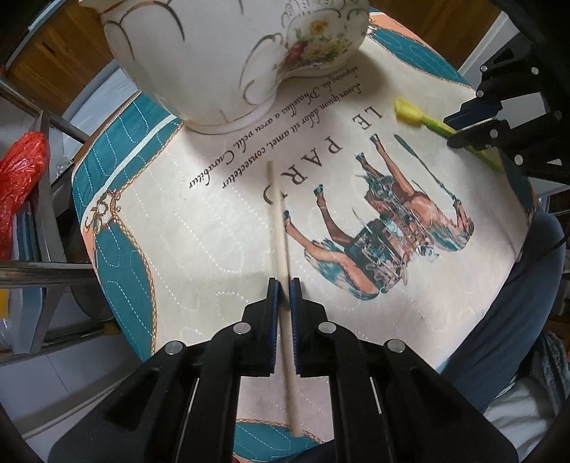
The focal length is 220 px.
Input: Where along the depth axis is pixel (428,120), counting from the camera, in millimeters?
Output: About 132 mm from the camera.
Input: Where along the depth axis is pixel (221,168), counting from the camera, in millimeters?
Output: About 137 mm from the camera.
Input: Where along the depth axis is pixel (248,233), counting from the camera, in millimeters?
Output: About 131 mm from the camera.
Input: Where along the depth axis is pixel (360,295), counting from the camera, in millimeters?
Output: About 125 mm from the camera.
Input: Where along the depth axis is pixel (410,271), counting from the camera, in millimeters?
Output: About 124 mm from the camera.
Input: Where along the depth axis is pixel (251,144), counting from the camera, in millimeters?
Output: About 137 mm from the camera.
